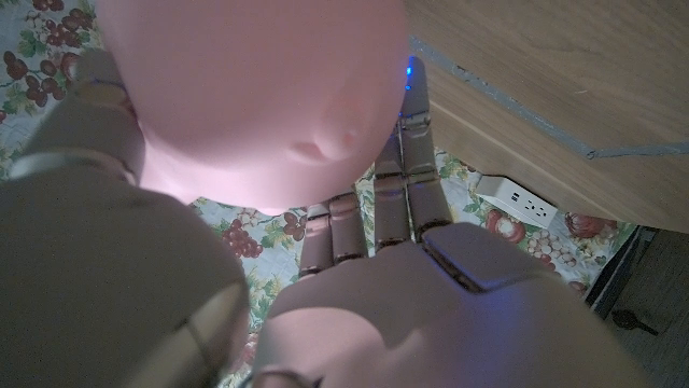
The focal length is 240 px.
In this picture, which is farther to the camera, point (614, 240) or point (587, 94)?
point (614, 240)

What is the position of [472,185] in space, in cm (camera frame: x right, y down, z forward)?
(31.1, -2.9, 56.3)

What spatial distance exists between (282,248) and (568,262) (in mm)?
638

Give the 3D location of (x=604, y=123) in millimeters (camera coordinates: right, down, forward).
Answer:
(247, -65, 224)

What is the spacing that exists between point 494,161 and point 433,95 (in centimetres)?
20.4

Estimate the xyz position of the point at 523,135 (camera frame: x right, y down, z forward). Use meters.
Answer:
(0.241, -0.077, 0.314)

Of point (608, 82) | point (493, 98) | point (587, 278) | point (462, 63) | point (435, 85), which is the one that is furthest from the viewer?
point (587, 278)

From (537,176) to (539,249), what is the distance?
0.786 ft

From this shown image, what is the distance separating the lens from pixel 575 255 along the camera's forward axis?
1.759 ft

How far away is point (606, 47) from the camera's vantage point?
16.3 centimetres

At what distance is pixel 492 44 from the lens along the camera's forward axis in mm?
208

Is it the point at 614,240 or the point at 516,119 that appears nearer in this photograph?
the point at 516,119

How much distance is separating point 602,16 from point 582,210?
1.453 feet

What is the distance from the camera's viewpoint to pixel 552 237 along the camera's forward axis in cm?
55.1

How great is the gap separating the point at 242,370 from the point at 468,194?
0.634m

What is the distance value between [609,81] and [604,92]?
1.3cm

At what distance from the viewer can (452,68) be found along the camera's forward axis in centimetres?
26.4

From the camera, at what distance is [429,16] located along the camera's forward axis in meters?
0.216

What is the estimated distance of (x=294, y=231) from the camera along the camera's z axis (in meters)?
0.524

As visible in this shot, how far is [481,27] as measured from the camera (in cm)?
19.8

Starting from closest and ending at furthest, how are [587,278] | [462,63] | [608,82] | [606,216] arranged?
1. [608,82]
2. [462,63]
3. [606,216]
4. [587,278]

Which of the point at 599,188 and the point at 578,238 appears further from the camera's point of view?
the point at 578,238

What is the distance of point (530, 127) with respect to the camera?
0.291m
